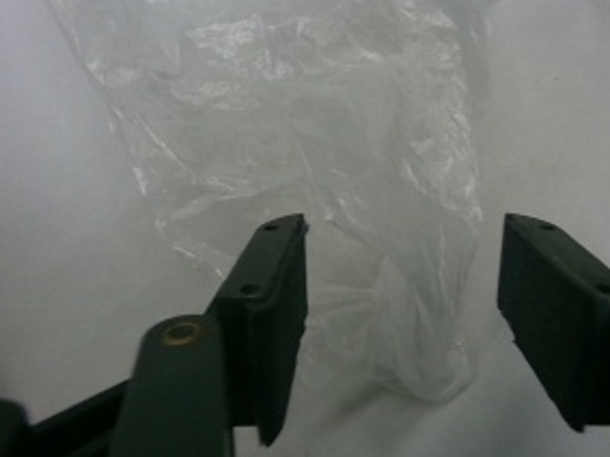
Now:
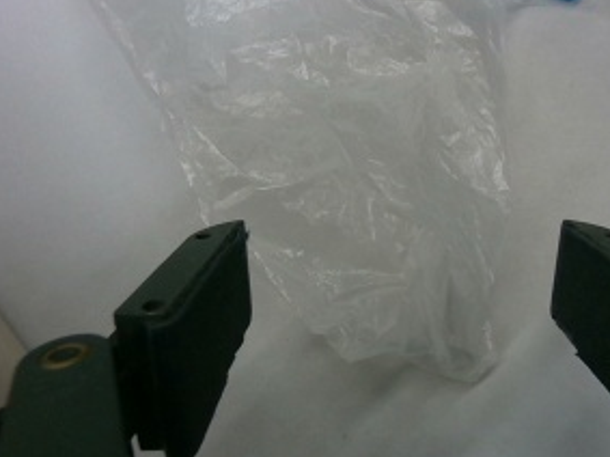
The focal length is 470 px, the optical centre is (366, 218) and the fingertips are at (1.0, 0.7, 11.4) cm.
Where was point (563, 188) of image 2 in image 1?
[543, 191]
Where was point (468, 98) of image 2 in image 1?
[443, 100]
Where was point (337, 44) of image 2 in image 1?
[305, 28]
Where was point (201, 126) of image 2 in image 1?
[157, 120]
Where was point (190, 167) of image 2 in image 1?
[144, 173]
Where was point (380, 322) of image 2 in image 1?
[348, 338]
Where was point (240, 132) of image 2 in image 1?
[201, 127]
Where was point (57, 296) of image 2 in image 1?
[0, 302]
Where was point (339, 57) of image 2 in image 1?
[307, 43]
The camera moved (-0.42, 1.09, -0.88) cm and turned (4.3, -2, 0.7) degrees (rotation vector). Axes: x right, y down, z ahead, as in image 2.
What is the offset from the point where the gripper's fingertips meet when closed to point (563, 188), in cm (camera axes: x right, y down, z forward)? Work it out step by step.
Same point in image 1: (543, 191)
Lens distortion: small
Corrected for the turn = (543, 191) rotated by (-4.3, 2, -0.7) degrees = (562, 224)
Disparity in y = 224 - 188 = 36 px
Pixels from centre = 224 - 218 = 6 px
Depth = (focal length * move down - pixels from centre * move ahead) / disparity = (470 * 1.09 - 6 * (-0.88)) / 36 = (512.3 - (-5.28)) / 36 = 517.58 / 36 = 14.4 cm
Right of the camera = (x - centre x) * depth / focal length = (563 - 366) * 14.4 / 470 = 6.0 cm
Down from the camera = (y - centre y) * depth / focal length = (188 - 218) * 14.4 / 470 = -0.9 cm
From the fingertips = (right, down, depth) - fingertips = (6.0, -0.9, 14.4) - (1.0, 0.7, 11.4) = (5.0, -1.6, 3.0) cm
Would the fingertips close on that exact spot? no
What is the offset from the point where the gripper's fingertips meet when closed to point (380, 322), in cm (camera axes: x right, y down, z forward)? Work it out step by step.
Same point in image 1: (348, 338)
Lens distortion: small
Corrected for the turn = (348, 338) rotated by (-4.3, 2, -0.7) degrees = (366, 376)
Disparity in y = 376 - 322 = 54 px
Pixels from centre = 376 - 218 = 158 px
Depth = (focal length * move down - pixels from centre * move ahead) / disparity = (470 * 1.09 - 158 * (-0.88)) / 54 = (512.3 - (-139.04)) / 54 = 651.34 / 54 = 12.1 cm
Right of the camera = (x - centre x) * depth / focal length = (380 - 366) * 12.1 / 470 = 0.4 cm
Down from the camera = (y - centre y) * depth / focal length = (322 - 218) * 12.1 / 470 = 2.7 cm
From the fingertips = (right, down, depth) - fingertips = (0.4, 2.7, 12.1) - (1.0, 0.7, 11.4) = (-0.6, 2.0, 0.7) cm
Would the fingertips close on that exact spot? no
